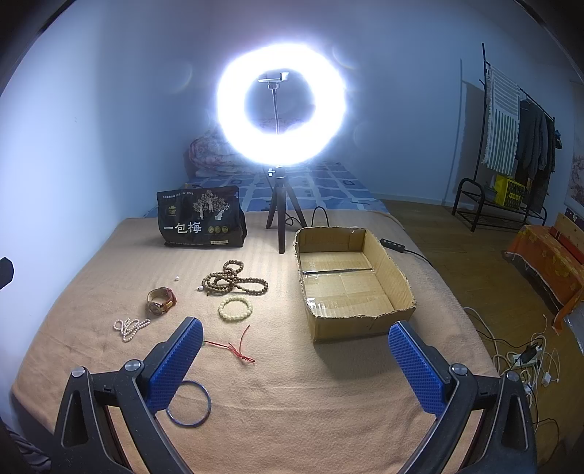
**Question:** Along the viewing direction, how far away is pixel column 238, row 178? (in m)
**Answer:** Maybe 1.144 metres.

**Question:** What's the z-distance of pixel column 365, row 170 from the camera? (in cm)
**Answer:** Approximately 171.3 centimetres.

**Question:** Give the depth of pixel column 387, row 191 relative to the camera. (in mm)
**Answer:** 1812 millimetres or so.

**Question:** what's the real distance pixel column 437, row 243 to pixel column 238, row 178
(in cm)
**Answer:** Roughly 129.3 centimetres in a straight line.

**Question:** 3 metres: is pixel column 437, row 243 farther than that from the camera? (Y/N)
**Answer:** N.

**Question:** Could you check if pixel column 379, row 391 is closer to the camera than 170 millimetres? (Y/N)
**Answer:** N.

